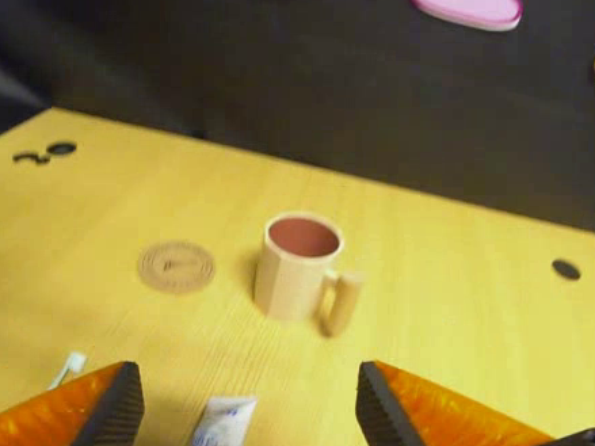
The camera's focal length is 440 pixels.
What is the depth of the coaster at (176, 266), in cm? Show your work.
Physical size ~ 8.5 cm
Opposite edges: (138, 267), (213, 267)
Size in the image = 213 - 138 = 75 px
Distance from the camera = focal length * physical size / size in the image = 440 * 8.5 / 75 = 49.9 cm
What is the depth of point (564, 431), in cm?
26.3
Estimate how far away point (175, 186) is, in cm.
64.2
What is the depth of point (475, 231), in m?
0.59
